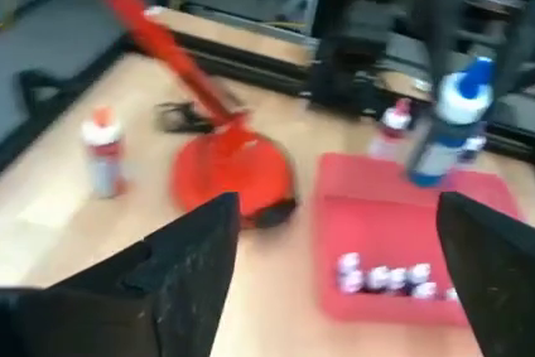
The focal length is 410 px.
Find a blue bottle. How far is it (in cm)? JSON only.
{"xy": [464, 92], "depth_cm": 23.8}
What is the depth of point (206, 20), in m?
0.817
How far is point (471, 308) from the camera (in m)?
0.086
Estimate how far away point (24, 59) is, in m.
1.832
